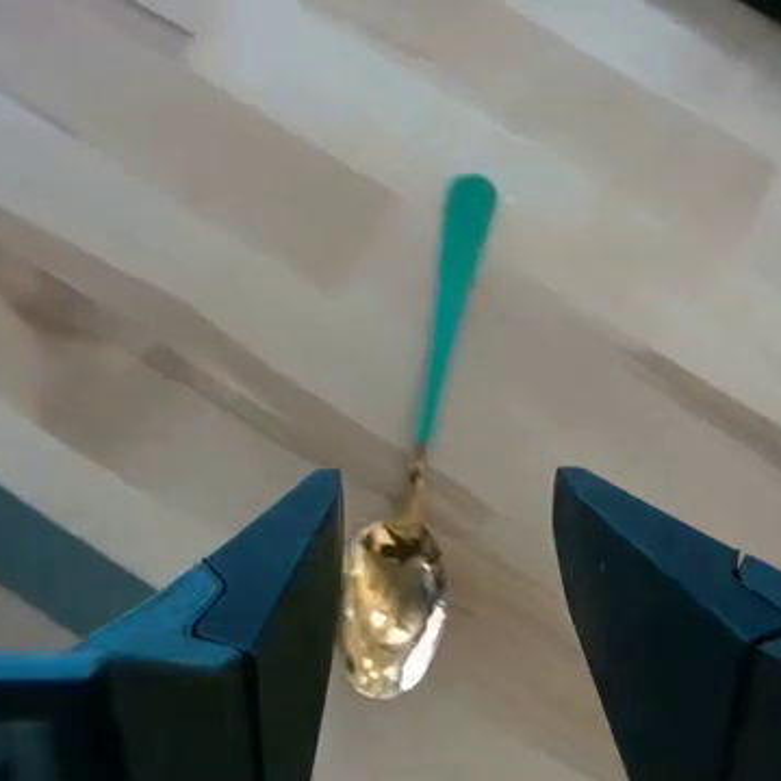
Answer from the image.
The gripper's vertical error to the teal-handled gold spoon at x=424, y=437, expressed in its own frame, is 1.6 inches down.
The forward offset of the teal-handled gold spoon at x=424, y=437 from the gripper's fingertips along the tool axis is 4.5 inches.
